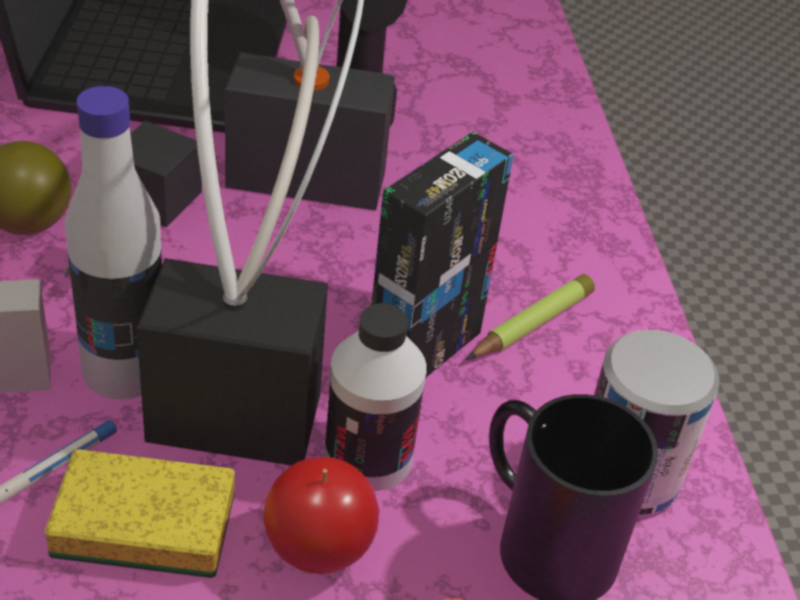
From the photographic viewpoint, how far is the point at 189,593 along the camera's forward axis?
79.5 cm

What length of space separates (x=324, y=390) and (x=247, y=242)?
0.171 m

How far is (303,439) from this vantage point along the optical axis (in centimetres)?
85.3

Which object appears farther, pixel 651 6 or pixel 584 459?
pixel 651 6

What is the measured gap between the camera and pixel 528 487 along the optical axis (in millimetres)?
768

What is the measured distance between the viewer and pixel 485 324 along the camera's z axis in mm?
993

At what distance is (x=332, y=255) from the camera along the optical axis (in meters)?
1.036

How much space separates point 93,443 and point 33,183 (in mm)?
225

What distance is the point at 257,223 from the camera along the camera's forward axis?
105.6 centimetres

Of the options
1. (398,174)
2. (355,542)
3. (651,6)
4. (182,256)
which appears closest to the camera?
(355,542)

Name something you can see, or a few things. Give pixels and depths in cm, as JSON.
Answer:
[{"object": "bottle", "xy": [110, 246], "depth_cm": 81.0}, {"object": "box", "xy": [443, 244], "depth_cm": 85.4}]

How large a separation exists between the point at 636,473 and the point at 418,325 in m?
0.184

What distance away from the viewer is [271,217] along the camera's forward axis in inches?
31.82

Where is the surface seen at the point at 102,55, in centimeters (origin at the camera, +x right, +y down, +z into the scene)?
(-27.4, -22.5, 119.0)

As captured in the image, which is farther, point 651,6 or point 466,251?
point 651,6

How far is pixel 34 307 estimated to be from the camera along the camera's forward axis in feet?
2.794

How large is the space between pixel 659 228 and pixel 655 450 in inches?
68.45

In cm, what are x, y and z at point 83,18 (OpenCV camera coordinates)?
(-30.2, -26.9, 123.3)
